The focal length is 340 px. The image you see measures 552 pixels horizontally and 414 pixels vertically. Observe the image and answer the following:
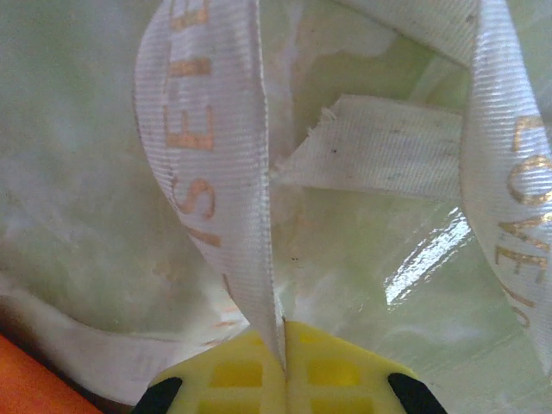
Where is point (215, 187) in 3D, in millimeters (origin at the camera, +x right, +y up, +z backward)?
(-12, 4, -64)

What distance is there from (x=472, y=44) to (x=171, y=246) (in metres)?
0.101

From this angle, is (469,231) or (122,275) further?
(122,275)

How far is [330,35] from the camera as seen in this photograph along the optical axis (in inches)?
2.93

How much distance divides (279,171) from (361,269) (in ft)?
0.132

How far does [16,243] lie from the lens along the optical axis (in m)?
0.131

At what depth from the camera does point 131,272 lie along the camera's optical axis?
126 mm

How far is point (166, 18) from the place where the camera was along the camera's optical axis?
0.242 ft

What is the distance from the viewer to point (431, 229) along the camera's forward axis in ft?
0.303

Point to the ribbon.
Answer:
[208,155]

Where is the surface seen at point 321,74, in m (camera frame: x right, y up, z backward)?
(0.010, 0.031, -0.079)

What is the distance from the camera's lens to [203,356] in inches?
2.84

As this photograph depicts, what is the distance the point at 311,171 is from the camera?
0.091 meters

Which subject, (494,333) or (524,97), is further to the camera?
(494,333)

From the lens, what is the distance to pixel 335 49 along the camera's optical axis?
0.248ft

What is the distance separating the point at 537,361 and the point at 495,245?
0.053 meters

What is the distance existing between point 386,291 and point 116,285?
0.101 metres

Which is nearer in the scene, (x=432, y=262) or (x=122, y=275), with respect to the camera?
(x=432, y=262)
